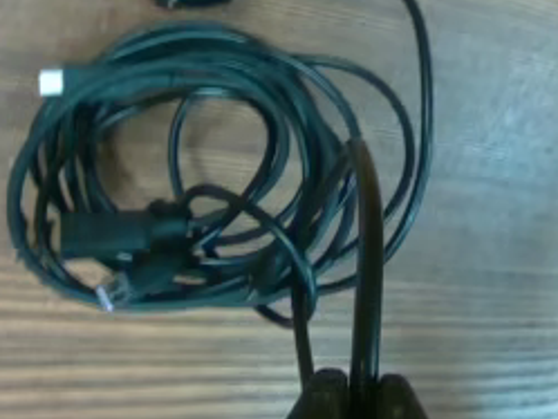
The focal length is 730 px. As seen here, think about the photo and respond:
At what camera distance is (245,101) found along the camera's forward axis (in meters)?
0.269

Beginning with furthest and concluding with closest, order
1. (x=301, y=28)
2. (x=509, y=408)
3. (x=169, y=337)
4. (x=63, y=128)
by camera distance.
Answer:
(x=509, y=408)
(x=169, y=337)
(x=301, y=28)
(x=63, y=128)

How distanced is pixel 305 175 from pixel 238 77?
1.64 inches

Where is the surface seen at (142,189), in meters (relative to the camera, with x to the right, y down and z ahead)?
(-0.049, -0.008, 0.274)

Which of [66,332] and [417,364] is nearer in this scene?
[66,332]

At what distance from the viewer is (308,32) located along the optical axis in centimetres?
27.4

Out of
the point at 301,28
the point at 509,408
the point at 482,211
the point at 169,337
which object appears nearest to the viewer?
the point at 301,28

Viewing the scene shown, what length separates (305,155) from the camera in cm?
25.6

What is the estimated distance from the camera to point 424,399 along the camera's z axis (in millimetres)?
345

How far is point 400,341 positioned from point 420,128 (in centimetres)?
9.8

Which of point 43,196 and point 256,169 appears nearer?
point 43,196

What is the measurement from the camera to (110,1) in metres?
0.251

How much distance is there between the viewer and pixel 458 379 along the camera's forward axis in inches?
13.69

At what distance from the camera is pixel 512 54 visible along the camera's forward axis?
0.304 meters

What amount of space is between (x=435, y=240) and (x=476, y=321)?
0.165ft

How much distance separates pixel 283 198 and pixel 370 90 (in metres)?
0.056

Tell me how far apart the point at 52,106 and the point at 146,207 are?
45 millimetres

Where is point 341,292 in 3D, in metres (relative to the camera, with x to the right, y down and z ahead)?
(0.027, 0.035, 0.312)

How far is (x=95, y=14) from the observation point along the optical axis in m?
0.251

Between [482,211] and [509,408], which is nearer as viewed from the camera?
[482,211]

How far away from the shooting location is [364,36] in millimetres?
282

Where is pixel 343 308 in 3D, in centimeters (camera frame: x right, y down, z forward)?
(2.9, 4.2, 31.6)

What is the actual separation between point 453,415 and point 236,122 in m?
0.184
